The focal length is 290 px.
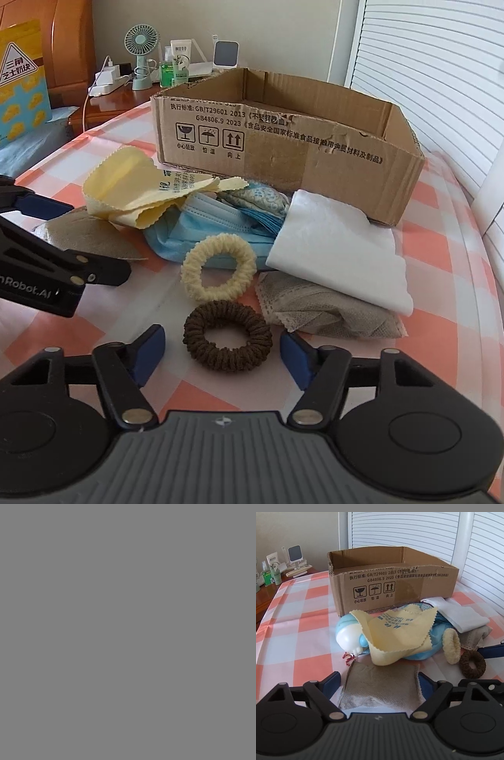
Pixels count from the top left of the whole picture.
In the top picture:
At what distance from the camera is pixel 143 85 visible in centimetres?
70.3

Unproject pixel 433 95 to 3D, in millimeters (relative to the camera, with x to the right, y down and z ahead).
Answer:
(382, -322, 441)

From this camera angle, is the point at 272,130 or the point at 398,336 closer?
the point at 398,336

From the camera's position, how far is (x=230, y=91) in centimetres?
38.9

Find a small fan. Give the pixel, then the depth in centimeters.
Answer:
(141, 47), 63.2 centimeters

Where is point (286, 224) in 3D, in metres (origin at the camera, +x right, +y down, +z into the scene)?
(0.023, -0.018, 0.194)

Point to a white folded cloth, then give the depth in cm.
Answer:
(337, 249), 18.5 cm

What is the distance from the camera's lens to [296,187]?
0.256m

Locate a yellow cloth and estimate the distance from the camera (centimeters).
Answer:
[136, 190], 19.6 centimeters

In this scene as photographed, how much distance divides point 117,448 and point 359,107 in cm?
48.1

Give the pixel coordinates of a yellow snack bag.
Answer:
(4, 86)

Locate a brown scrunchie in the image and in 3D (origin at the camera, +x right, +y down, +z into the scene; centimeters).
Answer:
(227, 334), at (-1.4, 4.7, 16.1)

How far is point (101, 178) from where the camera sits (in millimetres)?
182

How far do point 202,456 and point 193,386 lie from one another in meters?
0.103

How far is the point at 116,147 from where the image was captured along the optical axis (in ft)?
1.036

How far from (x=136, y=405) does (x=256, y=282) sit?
135 millimetres

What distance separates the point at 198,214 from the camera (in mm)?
183

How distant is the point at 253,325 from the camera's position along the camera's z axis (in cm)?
15.5

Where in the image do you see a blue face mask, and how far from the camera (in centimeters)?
(202, 228), 18.6 centimeters

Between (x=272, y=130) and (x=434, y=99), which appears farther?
(x=434, y=99)

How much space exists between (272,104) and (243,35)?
1.983 ft

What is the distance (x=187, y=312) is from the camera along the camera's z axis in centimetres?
16.9

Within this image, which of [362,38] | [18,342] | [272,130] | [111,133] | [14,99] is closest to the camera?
[18,342]
